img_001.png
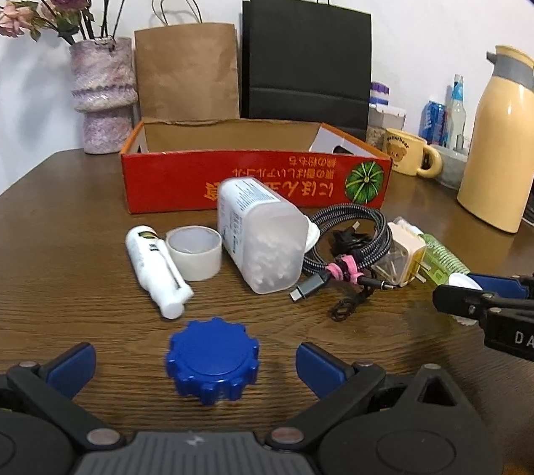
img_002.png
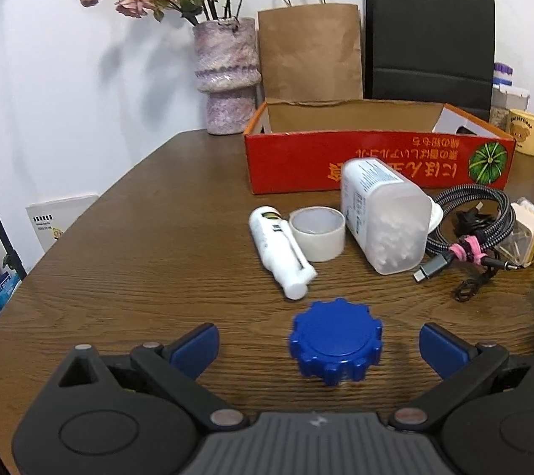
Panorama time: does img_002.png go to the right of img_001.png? no
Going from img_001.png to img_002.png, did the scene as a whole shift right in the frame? yes
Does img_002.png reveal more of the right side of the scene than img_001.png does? no
